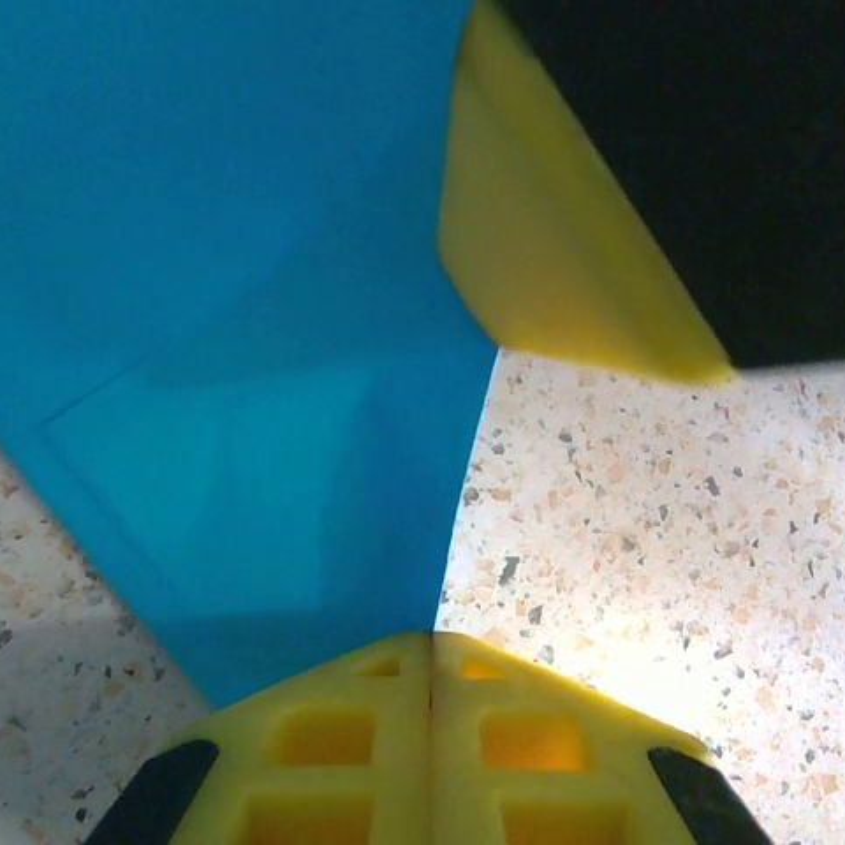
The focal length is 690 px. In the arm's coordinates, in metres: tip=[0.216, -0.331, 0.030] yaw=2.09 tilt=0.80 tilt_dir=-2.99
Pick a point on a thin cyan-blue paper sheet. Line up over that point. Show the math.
Thin cyan-blue paper sheet: pixel (148, 219)
Going straight down, the gripper lands at: (390, 662)
Error right in the image ≈ -0.044 m
Error up in the image ≈ 0.070 m
Image right, in the arm's axes = (cos(yaw), sin(yaw)) = (cos(2.09), sin(2.09)) = (-0.496, 0.868)
Image up, in the arm's axes = (-sin(yaw), cos(yaw)) = (-0.868, -0.496)
Move = error right × image right + error up × image up = -0.044 × (-0.496, 0.868) + 0.070 × (-0.868, -0.496) = (-0.039, -0.073) m
Goal = tip + move = (0.216, -0.331) + (-0.039, -0.073) = (0.177, -0.404) m
Distance to move = √((-0.039)² + (-0.073)²) = 0.083 m
Lined up already (within 0.02 m)? 0.083 ≥ 0.02, so no
